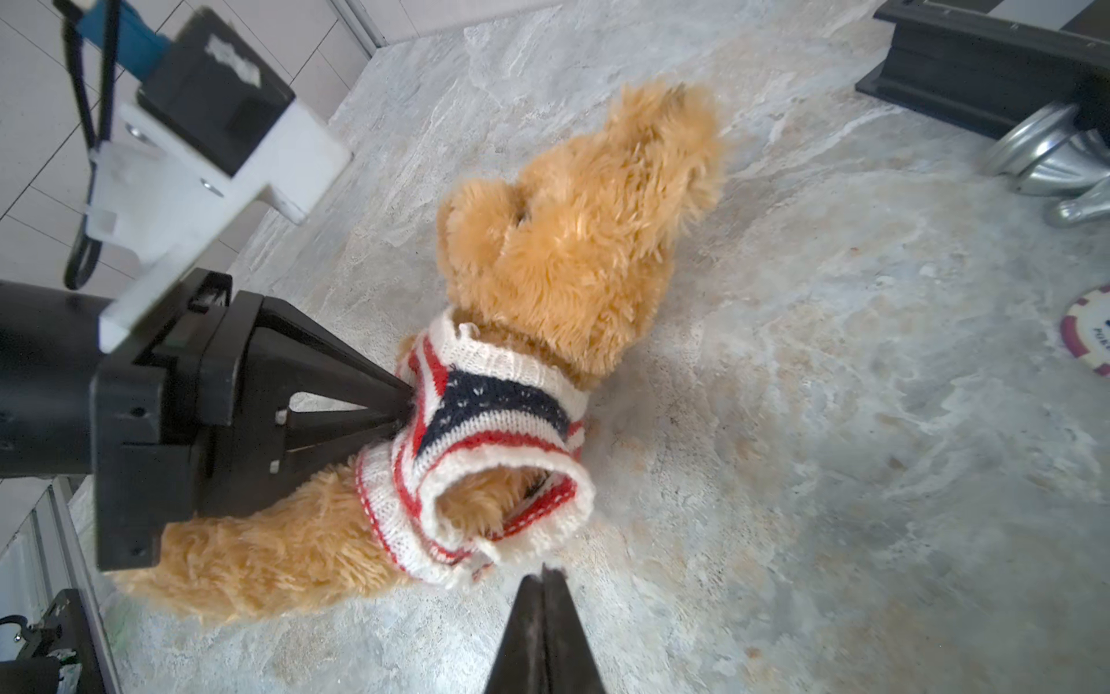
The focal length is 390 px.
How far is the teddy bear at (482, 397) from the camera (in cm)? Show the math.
True size ≈ 22.8 cm
Opposite edges: (294, 611), (719, 129)
Apparent size = √((719 - 294)² + (611 - 129)²) = 643 px
Distance = focal length · true size / apparent size = 390 · 22.8 / 643 = 13.8 cm
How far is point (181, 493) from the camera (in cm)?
11.6
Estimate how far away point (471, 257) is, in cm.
16.0
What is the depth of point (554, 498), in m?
0.144
